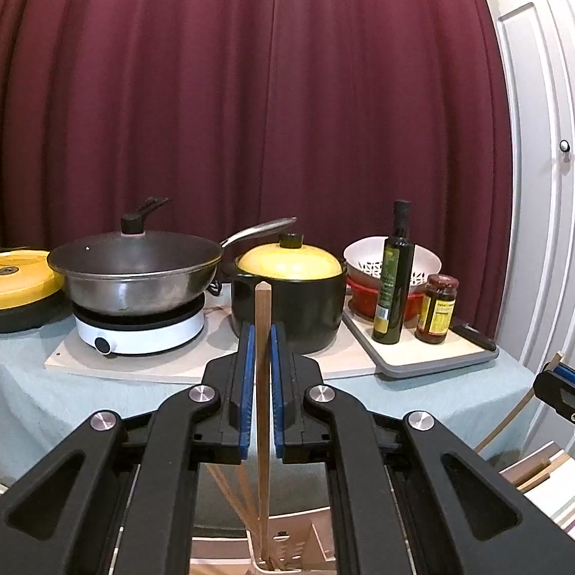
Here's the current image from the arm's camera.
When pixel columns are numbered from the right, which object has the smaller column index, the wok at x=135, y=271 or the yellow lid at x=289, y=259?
The yellow lid.
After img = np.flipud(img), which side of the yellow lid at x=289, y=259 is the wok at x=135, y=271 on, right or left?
Left.
